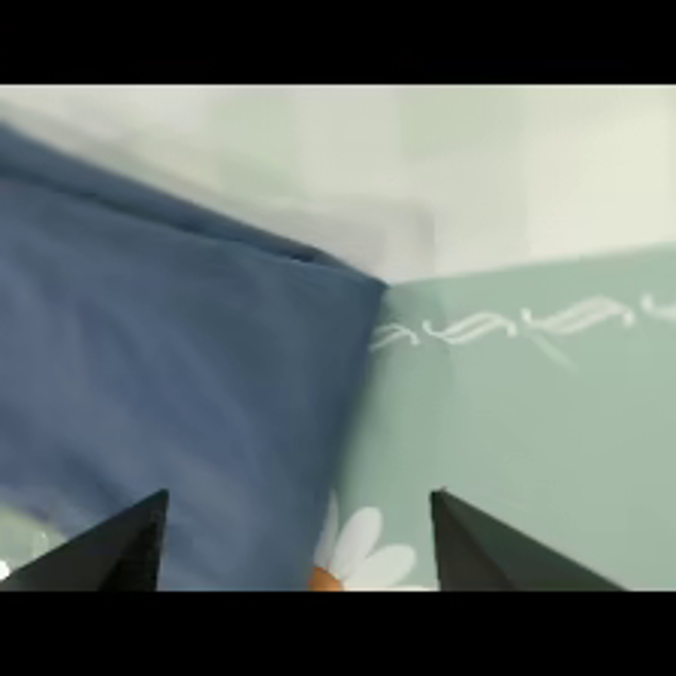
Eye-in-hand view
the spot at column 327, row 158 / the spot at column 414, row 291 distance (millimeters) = 59
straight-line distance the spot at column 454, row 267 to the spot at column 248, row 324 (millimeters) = 88
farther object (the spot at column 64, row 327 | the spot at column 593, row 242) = spot at column 64, row 327
